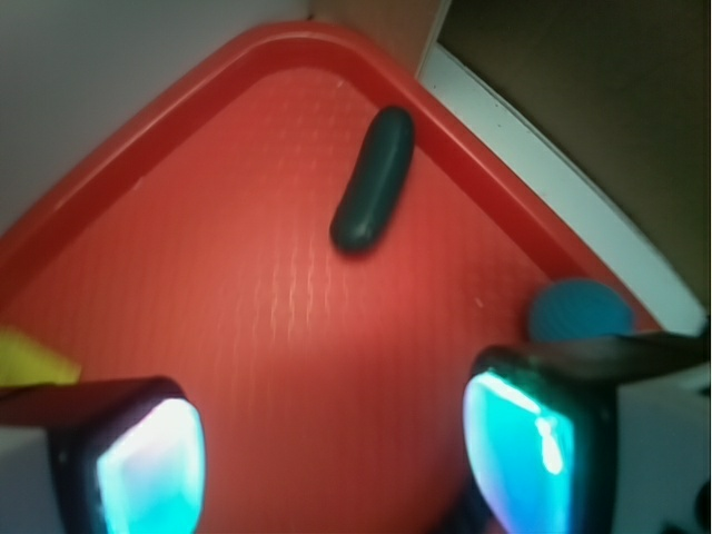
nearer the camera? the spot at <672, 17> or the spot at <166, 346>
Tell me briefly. The spot at <672, 17>.
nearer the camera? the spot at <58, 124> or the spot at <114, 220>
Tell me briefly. The spot at <58, 124>.
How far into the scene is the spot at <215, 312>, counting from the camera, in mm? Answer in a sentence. That's 170 mm.
